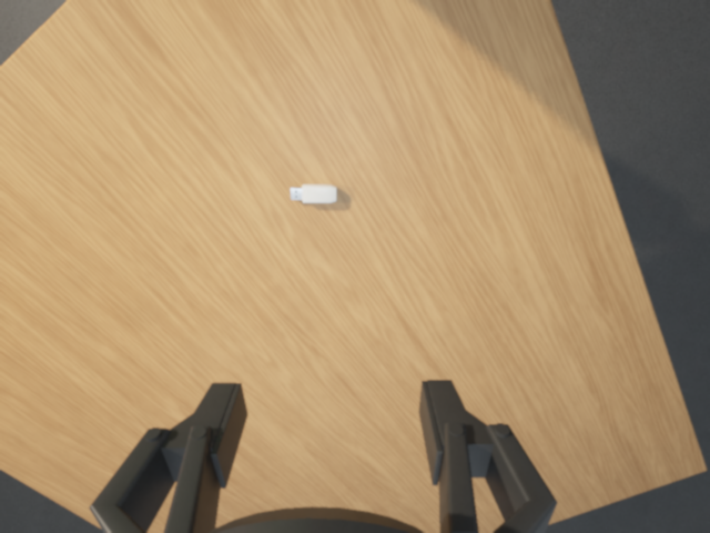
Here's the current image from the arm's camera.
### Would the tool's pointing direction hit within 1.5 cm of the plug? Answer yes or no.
no

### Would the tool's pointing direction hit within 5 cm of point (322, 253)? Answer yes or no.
no

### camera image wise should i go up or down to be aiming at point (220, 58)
Nudge it up.

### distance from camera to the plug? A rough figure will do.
Estimated at 37 cm.

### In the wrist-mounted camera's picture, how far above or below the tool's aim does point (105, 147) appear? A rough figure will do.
5 cm up relative to the gripper axis.

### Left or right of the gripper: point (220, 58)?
Point (220, 58)? left.

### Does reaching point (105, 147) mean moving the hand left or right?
From what I can see, left.

